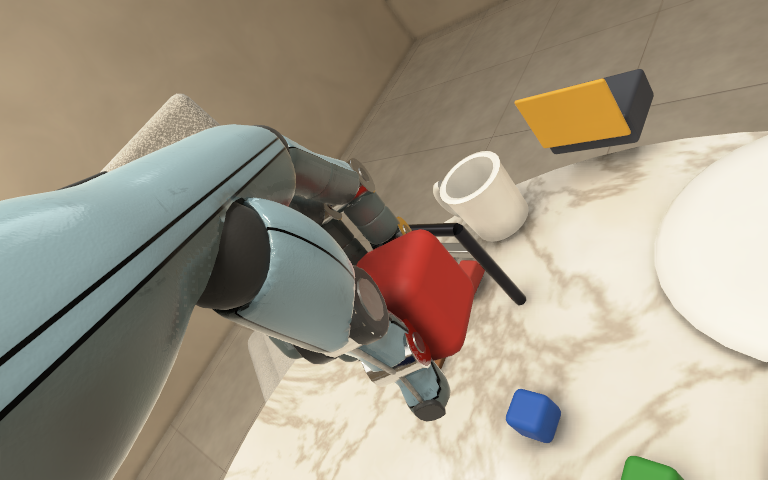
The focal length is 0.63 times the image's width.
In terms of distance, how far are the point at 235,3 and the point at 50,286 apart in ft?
10.555

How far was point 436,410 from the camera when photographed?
17.3 cm

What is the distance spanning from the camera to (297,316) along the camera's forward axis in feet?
0.386

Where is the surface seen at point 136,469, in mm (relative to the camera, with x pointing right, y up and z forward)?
(-1260, -1169, 2498)

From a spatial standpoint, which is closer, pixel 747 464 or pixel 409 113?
pixel 747 464

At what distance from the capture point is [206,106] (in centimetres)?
273.7

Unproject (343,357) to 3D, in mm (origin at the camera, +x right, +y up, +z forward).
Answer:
(-17, -50, 210)

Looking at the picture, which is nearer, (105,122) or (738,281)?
(738,281)

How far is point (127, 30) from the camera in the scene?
97.49 inches

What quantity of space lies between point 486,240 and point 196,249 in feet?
2.162

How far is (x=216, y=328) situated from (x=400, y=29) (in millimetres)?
2521

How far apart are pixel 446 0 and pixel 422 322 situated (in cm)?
362.0

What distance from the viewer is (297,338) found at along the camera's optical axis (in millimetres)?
126

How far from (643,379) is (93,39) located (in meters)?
2.758

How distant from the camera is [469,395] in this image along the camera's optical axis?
58.5cm

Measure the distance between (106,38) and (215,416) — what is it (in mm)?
1927

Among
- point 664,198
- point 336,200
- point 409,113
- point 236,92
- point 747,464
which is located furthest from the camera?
point 409,113

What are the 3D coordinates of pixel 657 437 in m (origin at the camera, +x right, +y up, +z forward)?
(0.242, -0.175, 0.434)

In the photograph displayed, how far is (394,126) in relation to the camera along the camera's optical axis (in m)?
3.086

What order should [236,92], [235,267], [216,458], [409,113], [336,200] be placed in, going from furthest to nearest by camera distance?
1. [409,113]
2. [236,92]
3. [216,458]
4. [336,200]
5. [235,267]

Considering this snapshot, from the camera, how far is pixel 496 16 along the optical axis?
311.0cm

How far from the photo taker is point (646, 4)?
2.170 metres

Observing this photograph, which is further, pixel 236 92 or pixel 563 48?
pixel 236 92
